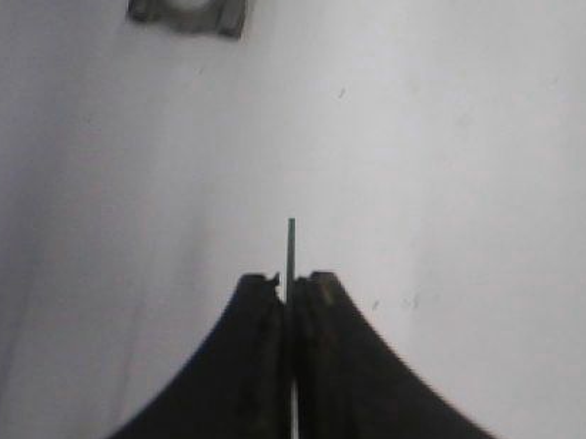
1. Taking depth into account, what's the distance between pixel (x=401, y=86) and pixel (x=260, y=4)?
roughly 7.6 centimeters
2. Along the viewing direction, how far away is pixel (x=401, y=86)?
roughly 31.7 centimeters
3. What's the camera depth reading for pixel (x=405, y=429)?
roughly 7.0 centimeters
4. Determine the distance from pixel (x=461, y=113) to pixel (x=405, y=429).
roughly 26.2 centimeters
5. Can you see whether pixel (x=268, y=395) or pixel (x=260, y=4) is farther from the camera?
pixel (x=260, y=4)
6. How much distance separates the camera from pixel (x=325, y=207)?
roughly 30.3 centimeters
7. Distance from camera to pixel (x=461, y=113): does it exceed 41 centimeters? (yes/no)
no
